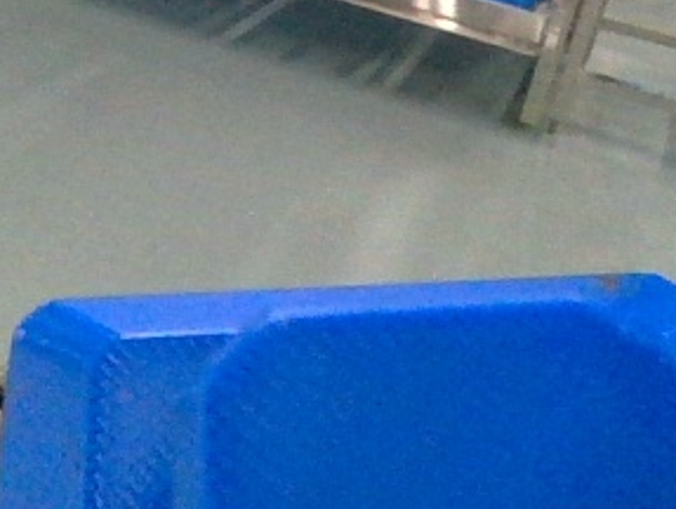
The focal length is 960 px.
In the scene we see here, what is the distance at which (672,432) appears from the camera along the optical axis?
0.069 m

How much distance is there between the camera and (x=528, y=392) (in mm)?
70

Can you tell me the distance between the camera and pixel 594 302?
0.227 feet

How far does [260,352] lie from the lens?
2.64 inches

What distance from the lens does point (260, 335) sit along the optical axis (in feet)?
0.220

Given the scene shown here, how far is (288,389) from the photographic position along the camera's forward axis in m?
0.068

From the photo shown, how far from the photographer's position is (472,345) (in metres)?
0.068

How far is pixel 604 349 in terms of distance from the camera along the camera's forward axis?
6.9 centimetres
